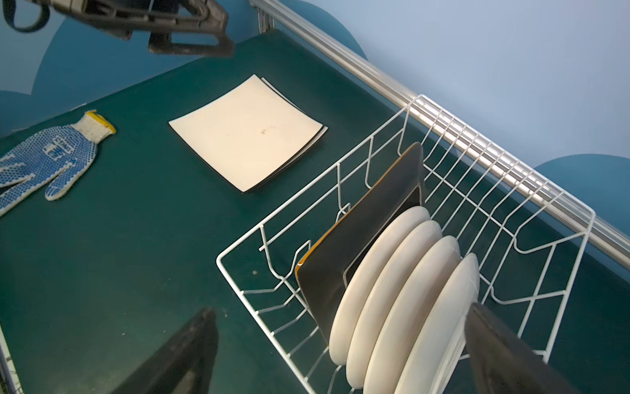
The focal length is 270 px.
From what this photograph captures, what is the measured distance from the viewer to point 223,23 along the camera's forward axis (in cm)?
21.3

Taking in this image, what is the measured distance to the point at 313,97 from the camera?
63.0 centimetres

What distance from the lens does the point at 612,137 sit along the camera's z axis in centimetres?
37.4

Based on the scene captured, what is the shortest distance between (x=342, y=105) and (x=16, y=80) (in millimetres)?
641

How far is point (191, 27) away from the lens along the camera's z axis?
0.202 meters

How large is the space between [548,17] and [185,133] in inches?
25.41

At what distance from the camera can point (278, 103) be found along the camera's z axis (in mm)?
609

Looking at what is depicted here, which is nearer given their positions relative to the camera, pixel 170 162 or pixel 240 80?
pixel 170 162

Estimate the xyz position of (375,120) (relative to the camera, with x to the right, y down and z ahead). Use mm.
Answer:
(142, -169, 607)

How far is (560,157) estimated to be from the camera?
44.3 cm

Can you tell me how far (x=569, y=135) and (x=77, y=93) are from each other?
0.975 meters

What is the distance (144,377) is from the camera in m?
0.072

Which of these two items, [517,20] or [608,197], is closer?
[517,20]

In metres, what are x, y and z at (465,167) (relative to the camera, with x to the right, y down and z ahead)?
(0.316, -0.060, 0.541)

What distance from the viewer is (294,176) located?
0.523 metres

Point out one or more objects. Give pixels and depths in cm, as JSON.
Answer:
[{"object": "desk", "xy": [135, 257], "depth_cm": 44.1}]

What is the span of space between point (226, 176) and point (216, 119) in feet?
0.471

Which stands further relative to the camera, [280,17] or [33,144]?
[280,17]
